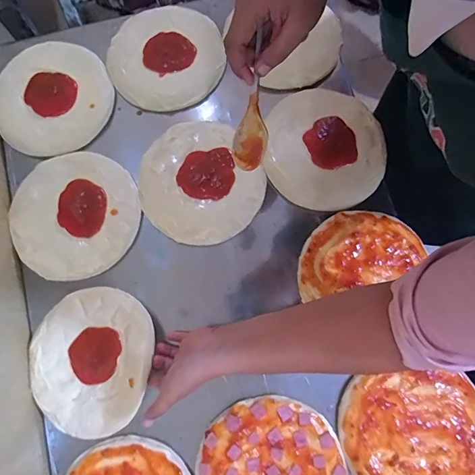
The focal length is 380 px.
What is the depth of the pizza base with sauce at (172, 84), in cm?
65.4
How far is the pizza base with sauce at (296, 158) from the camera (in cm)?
60.6
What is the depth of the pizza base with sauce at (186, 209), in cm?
59.5
